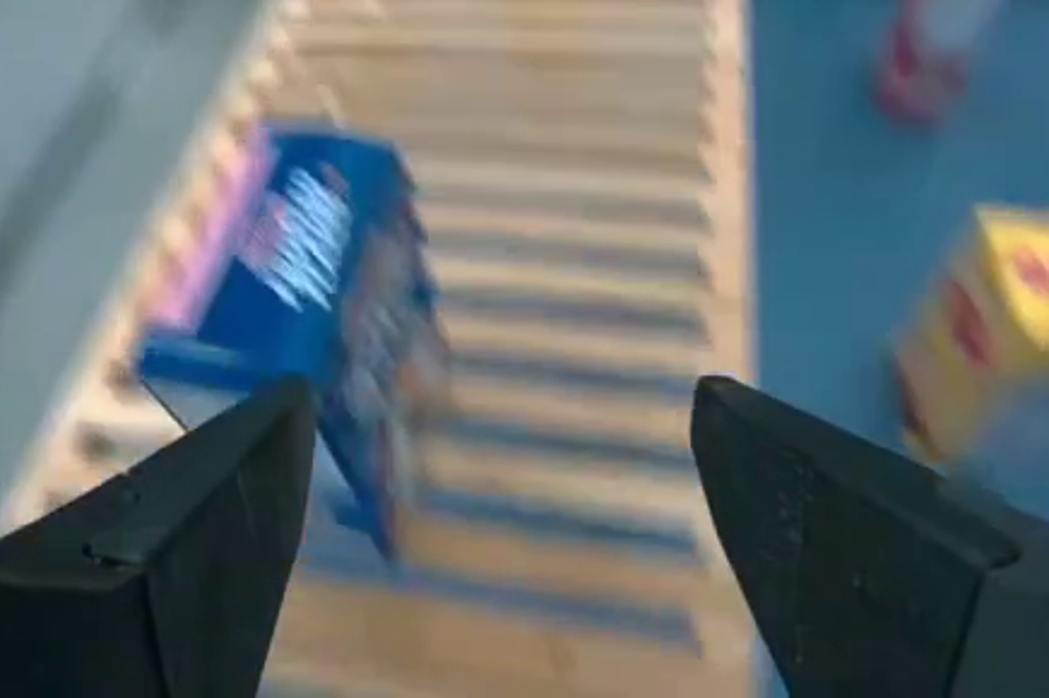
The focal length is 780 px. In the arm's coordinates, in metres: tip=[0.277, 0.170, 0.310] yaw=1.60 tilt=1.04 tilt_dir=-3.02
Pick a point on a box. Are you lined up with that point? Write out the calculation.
Box: pixel (1018, 333)
Spot straight below the gripper: (554, 657)
Offset right in the picture: about 0.203 m
Offset up in the picture: about 0.129 m
Picture right, in the arm's axes = (cos(yaw), sin(yaw)) = (cos(1.60), sin(1.60)) = (-0.029, 1.000)
Picture up, in the arm's axes = (-sin(yaw), cos(yaw)) = (-1.000, -0.029)
Move = offset right * picture right + offset up * picture up = 0.203 * (-0.029, 1.000) + 0.129 * (-1.000, -0.029) = (-0.135, 0.199) m
New position = tip + move = (0.277, 0.170) + (-0.135, 0.199) = (0.142, 0.369) m
Length of the move = sqrt((-0.135)^2 + 0.199^2) = 0.240 m
Lined up (within 0.02 m)? 0.240 >= 0.02, so no
